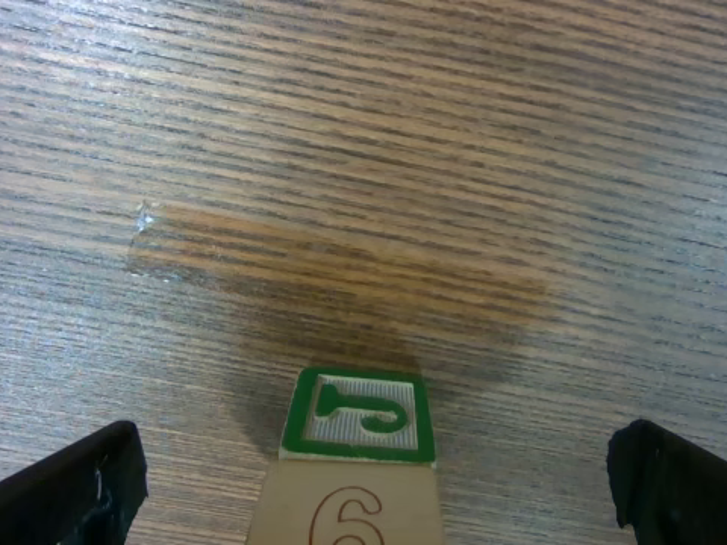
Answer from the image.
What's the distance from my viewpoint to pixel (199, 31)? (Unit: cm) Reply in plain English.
Pixel (199, 31) sits 9.4 cm from the camera.
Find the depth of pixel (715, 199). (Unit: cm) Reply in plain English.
In camera coordinates, pixel (715, 199) has a depth of 9.9 cm.
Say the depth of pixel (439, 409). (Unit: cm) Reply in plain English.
Pixel (439, 409) has a depth from the camera of 12.1 cm.
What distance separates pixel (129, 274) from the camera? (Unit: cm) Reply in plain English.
Pixel (129, 274) appears at a camera distance of 11.2 cm.
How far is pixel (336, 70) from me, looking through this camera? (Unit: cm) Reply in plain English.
The depth at pixel (336, 70) is 9.5 cm.
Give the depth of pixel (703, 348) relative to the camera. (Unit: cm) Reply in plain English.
The camera is separated from pixel (703, 348) by 11.2 cm.
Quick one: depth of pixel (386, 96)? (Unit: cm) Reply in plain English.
From the viewpoint of this photo, pixel (386, 96) is 9.6 cm away.
